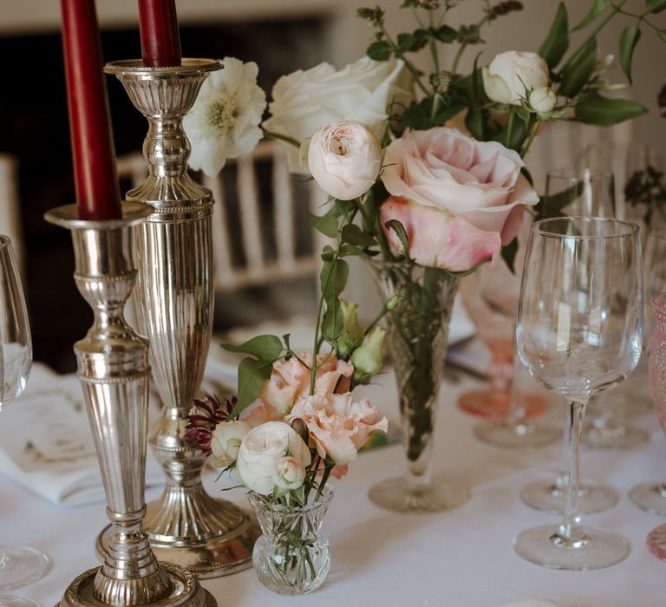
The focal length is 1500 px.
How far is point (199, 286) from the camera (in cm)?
89.5
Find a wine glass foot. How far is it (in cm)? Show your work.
Position in the image: (571, 550)
Opposite edges: (513, 545), (629, 551)
Span in pixels = sqrt((629 - 513)**2 + (551 - 545)**2) = 116 px
Physical span ~ 7.2 cm
Distance from the camera = focal length * physical span / span in pixels = 1500 * 7.2 / 116 = 93.1 cm
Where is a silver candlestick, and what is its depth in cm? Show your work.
Position in the image: (180, 323)
Opposite edges: (159, 69), (201, 576)
Span in pixels = sqrt((201 - 159)**2 + (576 - 69)**2) = 509 px
Physical span ~ 30.4 cm
Distance from the camera = focal length * physical span / span in pixels = 1500 * 30.4 / 509 = 89.6 cm
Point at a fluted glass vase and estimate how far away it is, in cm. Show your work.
Position in the image: (418, 380)
Opposite edges: (414, 264), (420, 510)
Span in pixels = sqrt((420 - 414)**2 + (510 - 264)**2) = 246 px
Physical span ~ 16.1 cm
Distance from the camera = focal length * physical span / span in pixels = 1500 * 16.1 / 246 = 98.2 cm
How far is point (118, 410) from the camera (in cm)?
78.4
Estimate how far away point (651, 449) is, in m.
1.090
